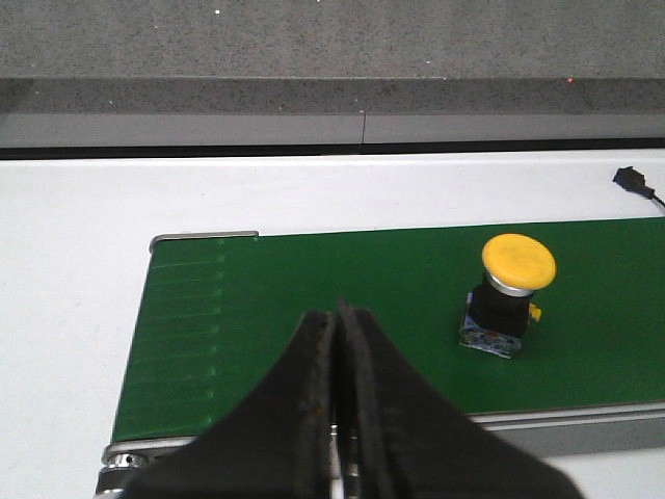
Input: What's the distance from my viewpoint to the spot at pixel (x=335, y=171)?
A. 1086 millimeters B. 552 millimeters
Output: B. 552 millimeters
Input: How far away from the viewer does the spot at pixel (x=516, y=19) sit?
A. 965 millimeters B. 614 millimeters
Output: B. 614 millimeters
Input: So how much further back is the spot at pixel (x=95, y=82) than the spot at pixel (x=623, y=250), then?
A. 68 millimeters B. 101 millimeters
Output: B. 101 millimeters
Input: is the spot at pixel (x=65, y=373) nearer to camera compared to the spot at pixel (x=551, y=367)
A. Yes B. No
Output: B. No
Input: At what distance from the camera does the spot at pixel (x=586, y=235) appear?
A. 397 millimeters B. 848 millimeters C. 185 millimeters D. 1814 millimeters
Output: A. 397 millimeters
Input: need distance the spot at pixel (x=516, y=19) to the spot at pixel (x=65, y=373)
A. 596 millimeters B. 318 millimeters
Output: A. 596 millimeters
